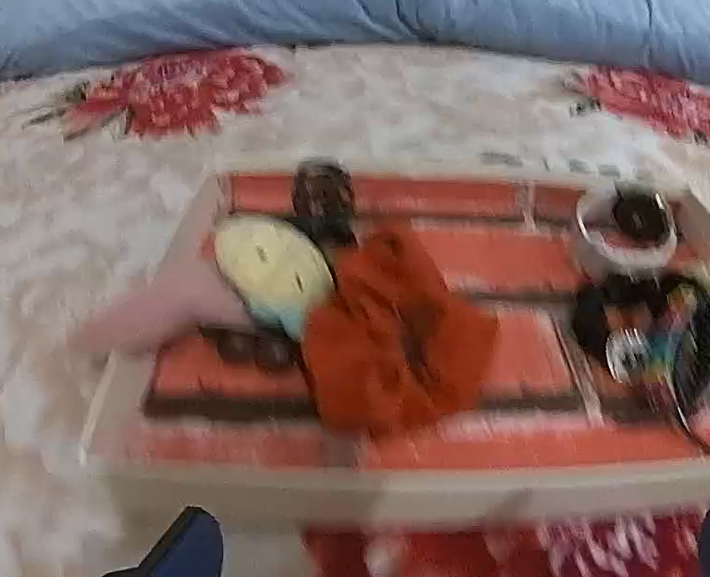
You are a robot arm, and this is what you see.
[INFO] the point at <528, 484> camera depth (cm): 18
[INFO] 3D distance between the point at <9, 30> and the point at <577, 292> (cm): 81
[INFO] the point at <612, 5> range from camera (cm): 64
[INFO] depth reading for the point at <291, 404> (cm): 25
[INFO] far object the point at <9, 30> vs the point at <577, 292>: point at <9, 30>
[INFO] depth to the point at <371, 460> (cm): 22
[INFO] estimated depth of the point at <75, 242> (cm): 35
